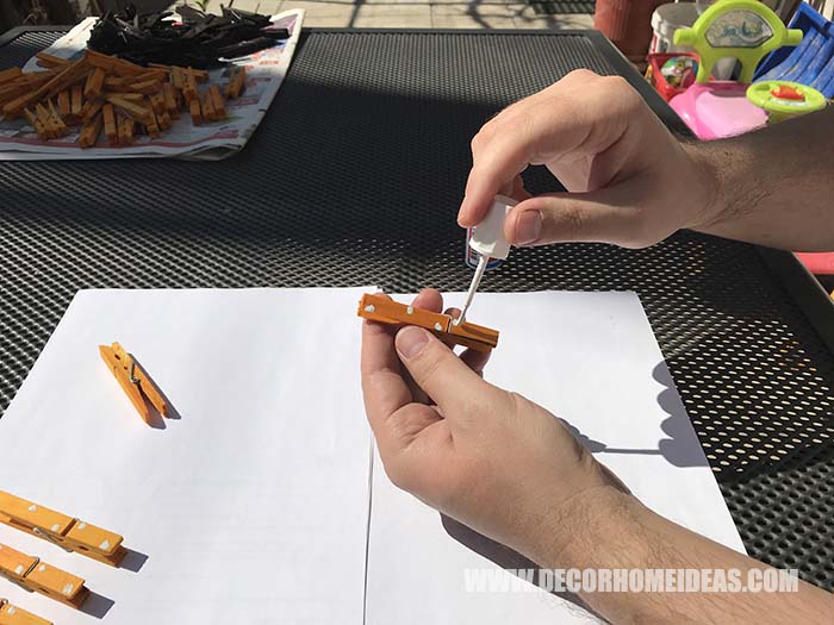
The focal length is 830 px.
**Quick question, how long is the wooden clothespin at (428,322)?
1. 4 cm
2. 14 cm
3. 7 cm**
3

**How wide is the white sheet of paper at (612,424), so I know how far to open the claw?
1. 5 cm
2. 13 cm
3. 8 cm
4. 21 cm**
4

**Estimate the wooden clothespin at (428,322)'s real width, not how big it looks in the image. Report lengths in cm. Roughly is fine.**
1 cm

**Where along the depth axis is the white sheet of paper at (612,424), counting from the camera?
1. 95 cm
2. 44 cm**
2

